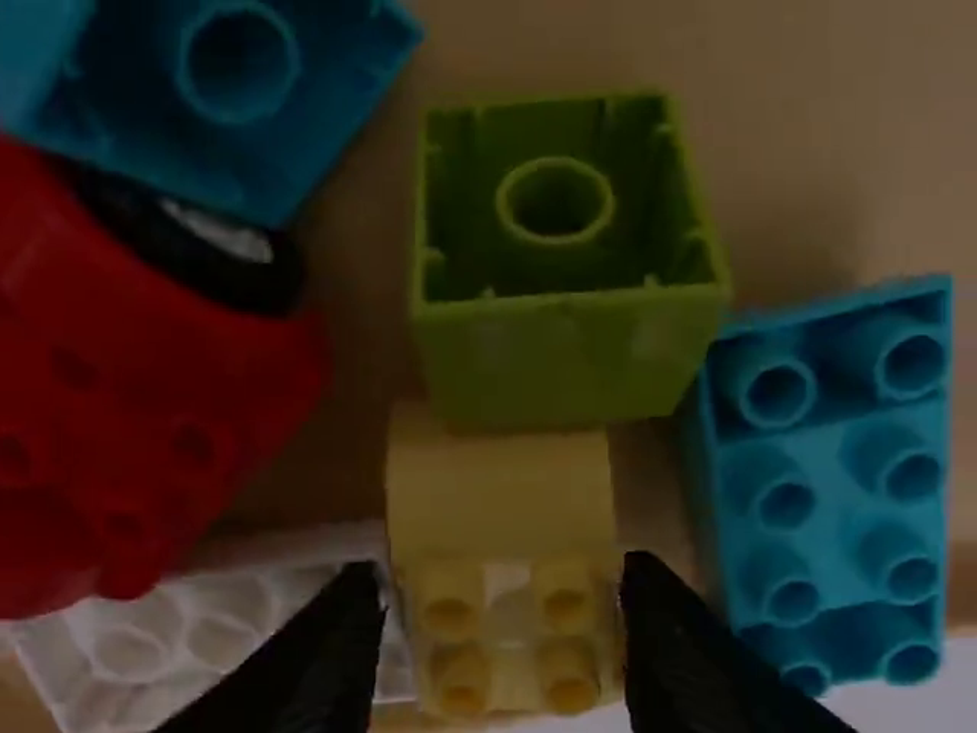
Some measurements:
Compared with the green block at (565, 342), which side edge of the frame is the white studded block at (199, 626) farther from, left or right? -> right
Reading this photo left to right like a line of text, which comes first, the blue studded block at (837, 497) or the pale yellow studded block at (510, 611)? -> the pale yellow studded block
Numbering the items starting from the image's left edge, which gets number 1, the white studded block at (199, 626) or the green block at (565, 342)? -> the white studded block
If detections are sorted by top-left-origin y in ascending order, which comes first, the blue studded block at (837, 497) or the white studded block at (199, 626)? -> the blue studded block
If an editor dragged the two together until they overlapped, respecting occlusion by depth, which of the white studded block at (199, 626) or the green block at (565, 342) would stay fully visible? -> the green block
Suppose the photo is turned upside down. Does the pale yellow studded block at (510, 611) end up nearer the bottom than the green block at (565, 342)? -> no
